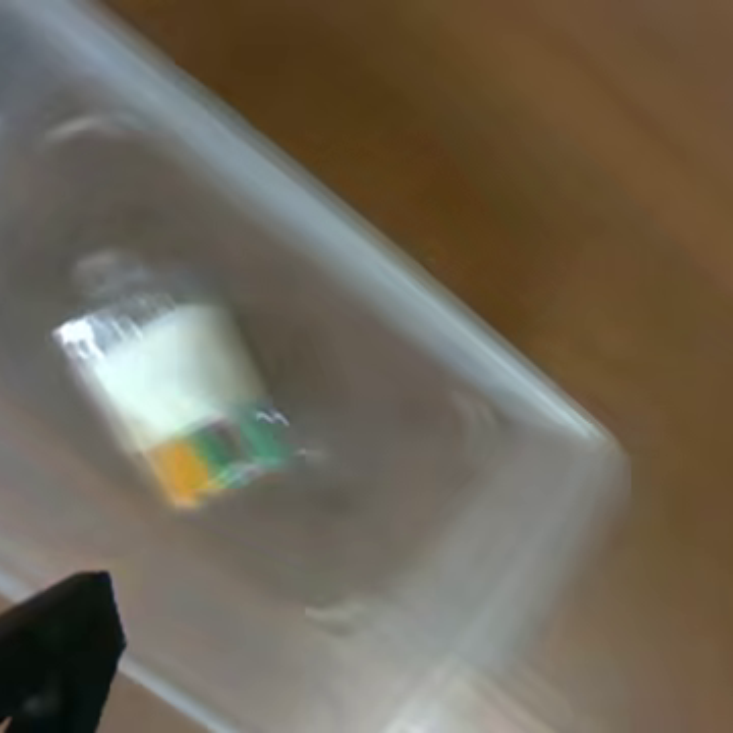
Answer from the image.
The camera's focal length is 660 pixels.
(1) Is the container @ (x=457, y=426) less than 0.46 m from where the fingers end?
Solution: yep
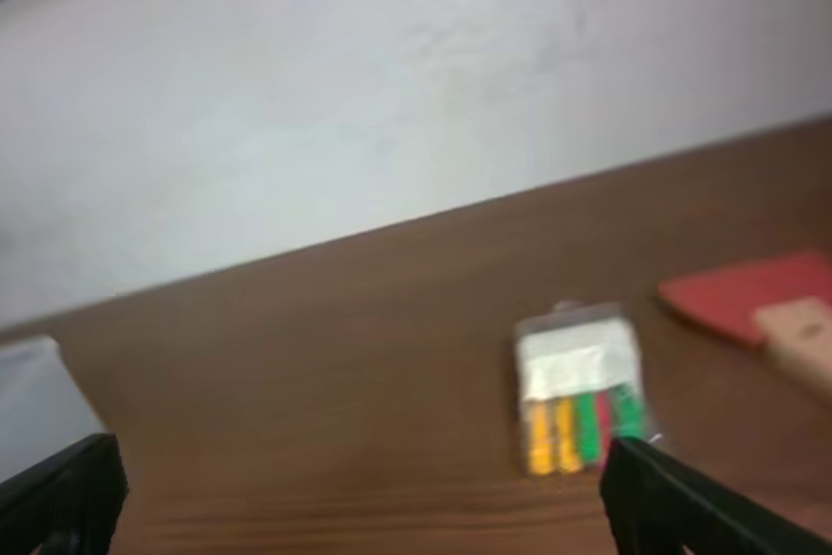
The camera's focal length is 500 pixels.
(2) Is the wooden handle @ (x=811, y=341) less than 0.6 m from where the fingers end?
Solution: yep
